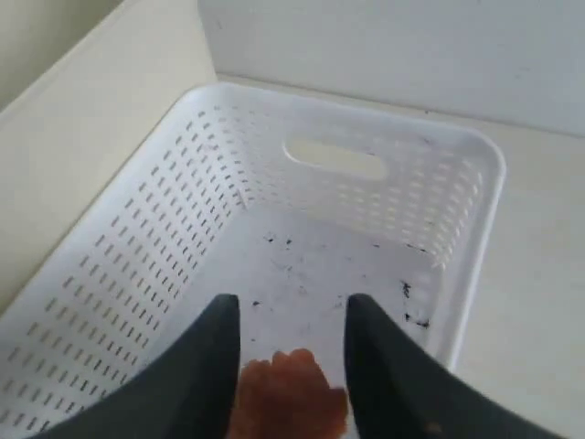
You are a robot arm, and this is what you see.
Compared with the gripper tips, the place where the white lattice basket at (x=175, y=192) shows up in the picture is higher.
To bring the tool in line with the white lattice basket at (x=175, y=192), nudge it left.
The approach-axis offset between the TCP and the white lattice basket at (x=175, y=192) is 108 mm.
